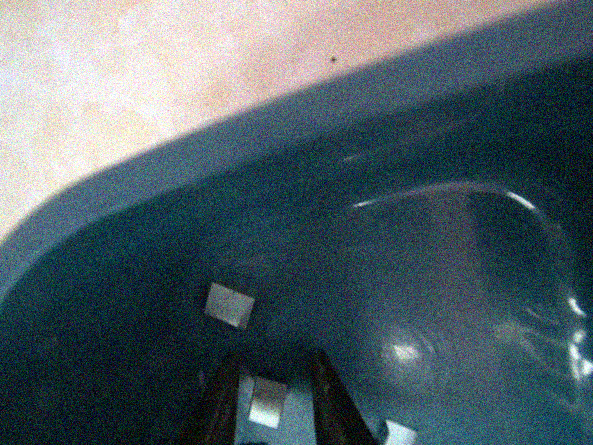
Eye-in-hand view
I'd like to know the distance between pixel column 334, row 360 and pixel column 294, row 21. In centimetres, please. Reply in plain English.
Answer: Approximately 11.8 cm.
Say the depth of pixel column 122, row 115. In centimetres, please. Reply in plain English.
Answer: 9.5 cm or so.
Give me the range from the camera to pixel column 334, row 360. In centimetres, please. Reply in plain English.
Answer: Roughly 9.7 cm from the viewpoint.
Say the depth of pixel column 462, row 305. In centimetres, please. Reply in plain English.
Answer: 9.3 cm.
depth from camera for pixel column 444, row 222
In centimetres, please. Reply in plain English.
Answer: The camera is 9.0 cm from pixel column 444, row 222.
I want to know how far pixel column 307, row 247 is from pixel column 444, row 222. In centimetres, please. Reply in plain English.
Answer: Looks like 4.7 cm.
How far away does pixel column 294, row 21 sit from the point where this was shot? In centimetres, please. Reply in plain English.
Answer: I'd say 8.9 cm.
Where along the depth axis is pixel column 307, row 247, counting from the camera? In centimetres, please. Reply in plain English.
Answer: I'd say 9.3 cm.
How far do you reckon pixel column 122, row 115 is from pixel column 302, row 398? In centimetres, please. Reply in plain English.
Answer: ~12.8 cm
